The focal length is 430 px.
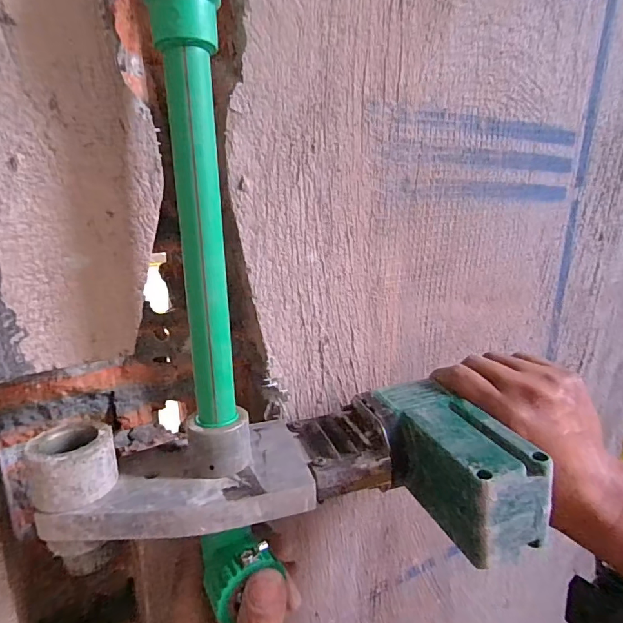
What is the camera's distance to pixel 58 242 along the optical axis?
21.1cm

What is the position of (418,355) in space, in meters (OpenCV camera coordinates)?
(0.089, 0.036, 0.355)

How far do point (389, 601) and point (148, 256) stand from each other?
0.389 meters

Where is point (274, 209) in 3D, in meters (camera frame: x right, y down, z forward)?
(-0.023, -0.062, 0.262)

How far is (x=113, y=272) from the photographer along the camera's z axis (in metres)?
0.226

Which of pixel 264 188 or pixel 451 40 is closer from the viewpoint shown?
pixel 264 188

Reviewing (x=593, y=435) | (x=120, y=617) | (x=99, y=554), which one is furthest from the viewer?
(x=120, y=617)

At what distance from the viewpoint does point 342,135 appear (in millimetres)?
272

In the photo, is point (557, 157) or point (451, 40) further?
point (557, 157)

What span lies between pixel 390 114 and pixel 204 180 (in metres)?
0.150

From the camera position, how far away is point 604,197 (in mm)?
436

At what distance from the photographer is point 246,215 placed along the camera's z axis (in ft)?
0.833

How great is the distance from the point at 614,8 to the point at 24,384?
1.785 ft

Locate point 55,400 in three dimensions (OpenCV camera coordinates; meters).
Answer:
(-0.162, 0.056, 0.271)

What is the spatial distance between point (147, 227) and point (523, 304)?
343mm

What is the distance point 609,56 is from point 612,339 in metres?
0.308

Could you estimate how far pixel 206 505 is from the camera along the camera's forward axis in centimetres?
20.9

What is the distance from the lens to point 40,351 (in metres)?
0.217

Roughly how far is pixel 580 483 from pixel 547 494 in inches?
2.61

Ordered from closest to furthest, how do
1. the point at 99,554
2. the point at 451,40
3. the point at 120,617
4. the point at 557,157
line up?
the point at 99,554 < the point at 451,40 < the point at 120,617 < the point at 557,157

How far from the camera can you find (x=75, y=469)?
203 millimetres

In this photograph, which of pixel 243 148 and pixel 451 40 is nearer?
pixel 243 148

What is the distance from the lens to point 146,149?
0.219m
